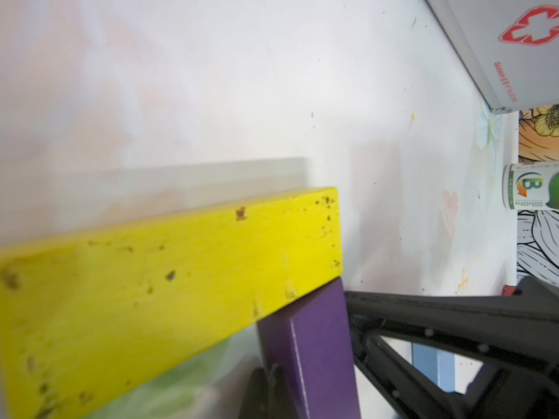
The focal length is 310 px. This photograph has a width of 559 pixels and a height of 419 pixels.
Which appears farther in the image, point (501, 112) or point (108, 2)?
point (501, 112)

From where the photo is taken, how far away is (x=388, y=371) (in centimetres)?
11.8

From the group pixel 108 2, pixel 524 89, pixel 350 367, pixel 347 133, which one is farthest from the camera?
pixel 524 89

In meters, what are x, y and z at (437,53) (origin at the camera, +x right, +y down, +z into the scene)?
(0.104, -0.097, 0.208)

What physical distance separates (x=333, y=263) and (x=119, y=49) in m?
0.08

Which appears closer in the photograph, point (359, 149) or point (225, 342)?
point (225, 342)

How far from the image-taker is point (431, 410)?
0.371 feet

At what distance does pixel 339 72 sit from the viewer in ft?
0.42

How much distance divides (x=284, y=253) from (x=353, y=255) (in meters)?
0.06

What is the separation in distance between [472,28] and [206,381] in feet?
0.82

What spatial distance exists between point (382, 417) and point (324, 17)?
0.18 m

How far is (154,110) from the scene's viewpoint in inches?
2.89

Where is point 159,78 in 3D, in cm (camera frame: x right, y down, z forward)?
(-2.9, -3.0, 7.4)

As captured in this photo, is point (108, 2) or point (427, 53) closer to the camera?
point (108, 2)

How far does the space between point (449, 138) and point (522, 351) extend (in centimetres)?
16.5

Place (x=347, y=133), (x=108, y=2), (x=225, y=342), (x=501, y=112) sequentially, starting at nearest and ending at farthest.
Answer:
(x=108, y=2), (x=225, y=342), (x=347, y=133), (x=501, y=112)

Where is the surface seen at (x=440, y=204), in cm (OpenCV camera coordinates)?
(11.2, -0.3, 21.7)

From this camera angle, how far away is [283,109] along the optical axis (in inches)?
4.09

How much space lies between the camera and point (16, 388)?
0.05m

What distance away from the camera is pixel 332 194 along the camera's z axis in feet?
0.33

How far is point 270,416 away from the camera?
73mm

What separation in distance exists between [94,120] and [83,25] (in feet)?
0.06

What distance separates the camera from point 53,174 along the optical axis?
0.06 metres
